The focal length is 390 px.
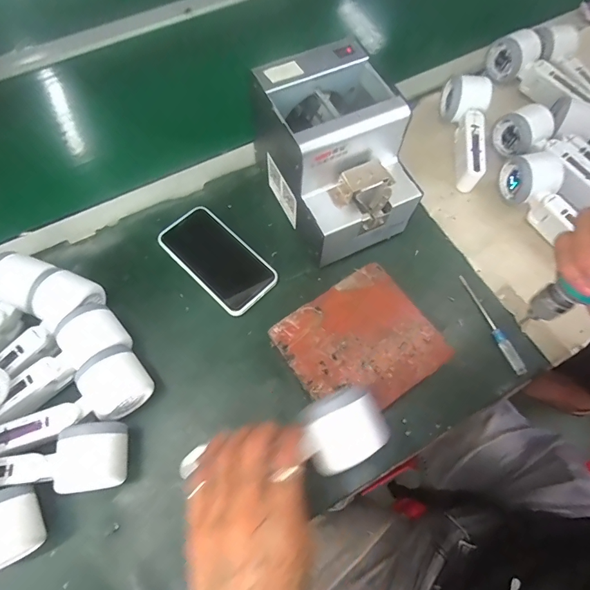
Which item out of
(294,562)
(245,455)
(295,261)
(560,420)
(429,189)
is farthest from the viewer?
(560,420)

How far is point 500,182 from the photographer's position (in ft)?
1.70

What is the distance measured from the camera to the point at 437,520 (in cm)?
51.8

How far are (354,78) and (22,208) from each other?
936mm

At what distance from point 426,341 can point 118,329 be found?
321 mm

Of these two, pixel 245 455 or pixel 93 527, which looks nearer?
pixel 245 455

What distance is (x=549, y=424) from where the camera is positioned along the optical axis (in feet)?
3.55

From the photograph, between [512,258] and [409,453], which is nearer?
[409,453]

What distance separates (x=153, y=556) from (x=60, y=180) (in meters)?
0.94

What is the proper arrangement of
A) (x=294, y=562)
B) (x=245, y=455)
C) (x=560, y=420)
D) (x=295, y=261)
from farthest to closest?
1. (x=560, y=420)
2. (x=295, y=261)
3. (x=245, y=455)
4. (x=294, y=562)

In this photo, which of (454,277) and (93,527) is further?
(454,277)

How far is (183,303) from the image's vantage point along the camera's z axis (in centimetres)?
45.6

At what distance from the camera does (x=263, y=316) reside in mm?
449

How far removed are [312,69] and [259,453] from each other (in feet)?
1.24

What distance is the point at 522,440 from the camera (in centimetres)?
53.7

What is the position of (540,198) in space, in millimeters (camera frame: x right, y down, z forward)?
(302, -119, 482)

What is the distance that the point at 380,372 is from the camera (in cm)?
39.0

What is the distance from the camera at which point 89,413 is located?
14.57 inches

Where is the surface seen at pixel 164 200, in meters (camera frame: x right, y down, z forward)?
(-0.170, -0.123, 0.512)

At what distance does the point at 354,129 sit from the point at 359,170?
0.04m

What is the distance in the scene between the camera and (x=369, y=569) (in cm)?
48.0

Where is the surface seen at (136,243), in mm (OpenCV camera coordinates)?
(-199, -65, 493)

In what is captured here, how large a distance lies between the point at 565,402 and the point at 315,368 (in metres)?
1.00
